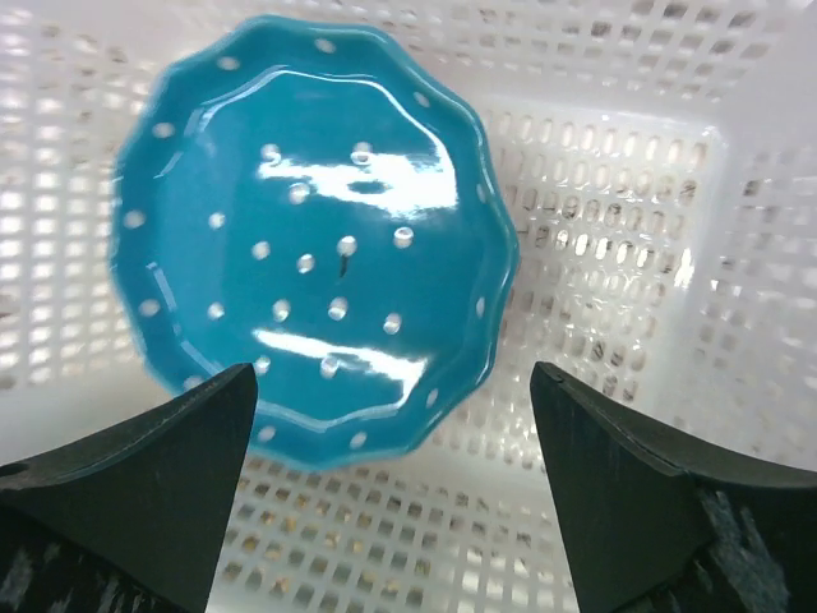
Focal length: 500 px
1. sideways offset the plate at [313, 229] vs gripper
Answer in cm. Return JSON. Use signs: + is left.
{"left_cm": 3.8}
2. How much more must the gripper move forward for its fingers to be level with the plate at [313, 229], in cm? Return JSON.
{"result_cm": 9.3}
